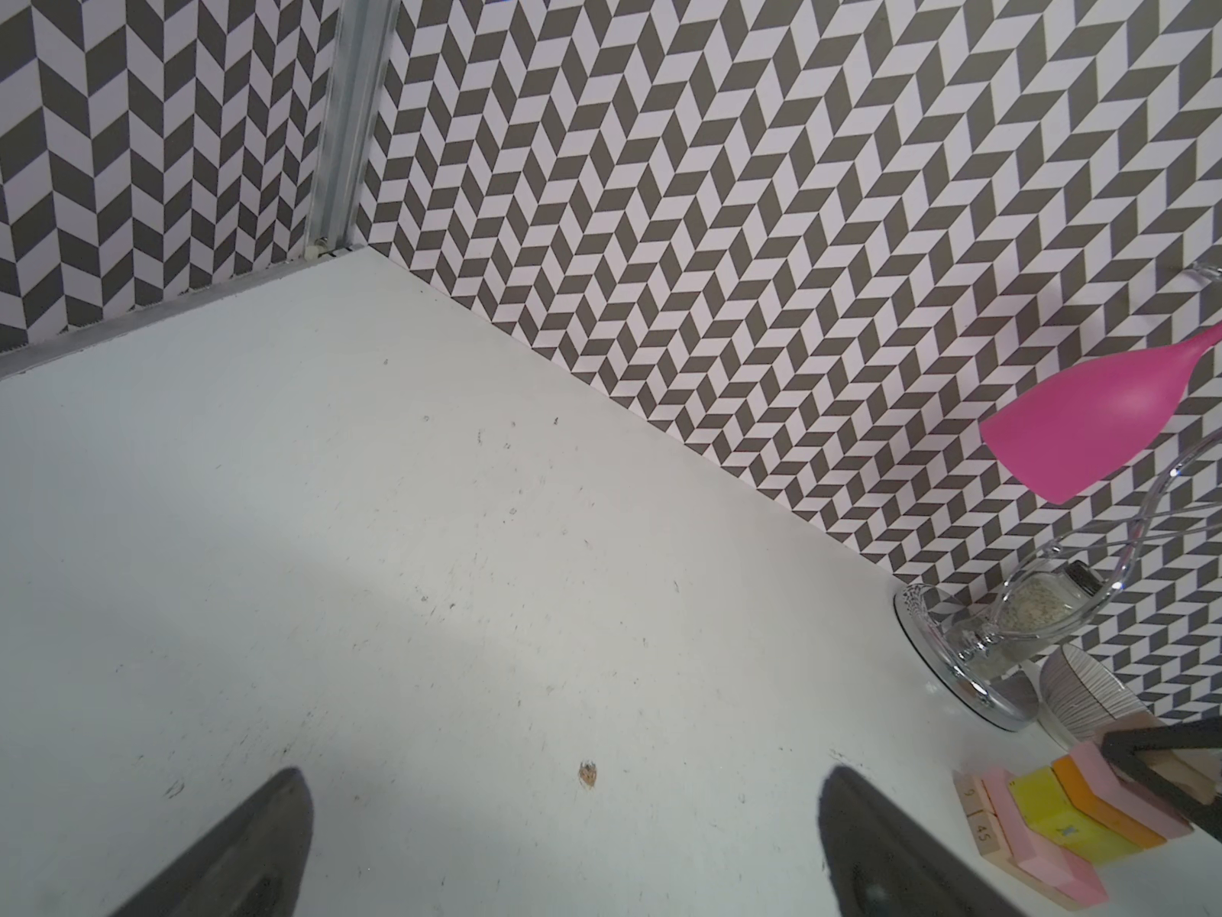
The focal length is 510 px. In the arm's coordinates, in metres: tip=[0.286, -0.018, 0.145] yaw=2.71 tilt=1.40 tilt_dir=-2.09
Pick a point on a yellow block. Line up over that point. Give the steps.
Yellow block: pixel (1050, 813)
Where the gripper would land: below the image
Error right in the image ≈ 0.400 m
Error up in the image ≈ 0.099 m
Image right, in the arm's axes = (cos(yaw), sin(yaw)) = (cos(2.71), sin(2.71)) = (-0.908, 0.418)
Image up, in the arm's axes = (-sin(yaw), cos(yaw)) = (-0.418, -0.908)
Move = error right × image right + error up × image up = 0.400 × (-0.908, 0.418) + 0.099 × (-0.418, -0.908) = (-0.405, 0.077) m
New position = tip + move = (0.286, -0.018) + (-0.405, 0.077) = (-0.119, 0.059) m
Length of the move = √((-0.405)² + 0.077²) = 0.412 m
Lined up before moving (within 0.02 m)? 0.412 ≥ 0.02, so no
